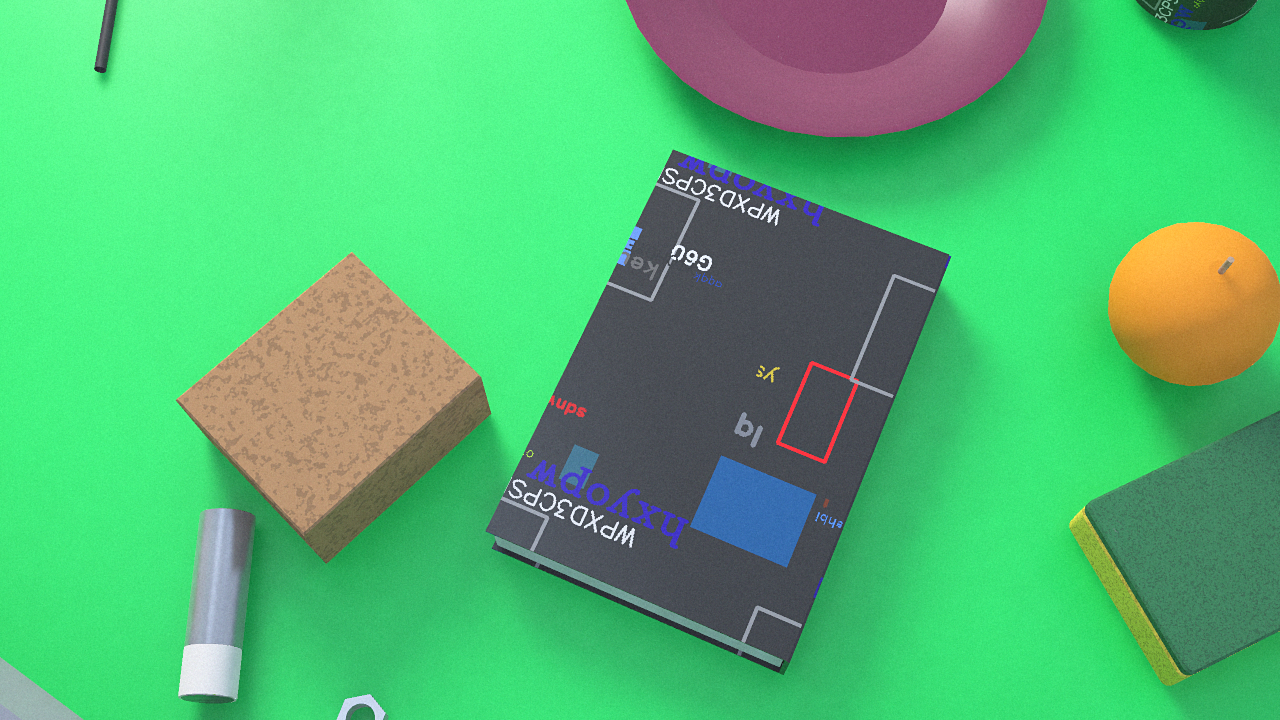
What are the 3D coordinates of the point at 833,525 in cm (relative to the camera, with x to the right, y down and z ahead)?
(7.2, 6.2, 55.0)

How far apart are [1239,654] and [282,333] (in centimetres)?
38.3

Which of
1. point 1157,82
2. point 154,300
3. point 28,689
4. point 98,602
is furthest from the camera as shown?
point 1157,82

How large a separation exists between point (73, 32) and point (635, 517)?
1.133 ft

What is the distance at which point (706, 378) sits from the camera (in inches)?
22.52

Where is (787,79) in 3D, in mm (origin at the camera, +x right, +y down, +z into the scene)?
(64, -123, 644)

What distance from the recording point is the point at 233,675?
541 millimetres

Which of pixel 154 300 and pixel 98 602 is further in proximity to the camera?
pixel 154 300

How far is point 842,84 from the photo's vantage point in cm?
64.4

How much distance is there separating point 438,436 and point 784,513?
13.5 cm

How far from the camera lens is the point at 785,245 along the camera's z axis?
594mm

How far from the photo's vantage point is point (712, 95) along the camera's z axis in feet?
2.058

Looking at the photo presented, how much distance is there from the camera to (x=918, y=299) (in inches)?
23.01

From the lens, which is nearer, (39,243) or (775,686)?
(775,686)

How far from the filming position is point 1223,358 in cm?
55.6

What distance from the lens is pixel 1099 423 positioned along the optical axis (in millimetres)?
593

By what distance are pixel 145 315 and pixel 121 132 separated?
0.295ft
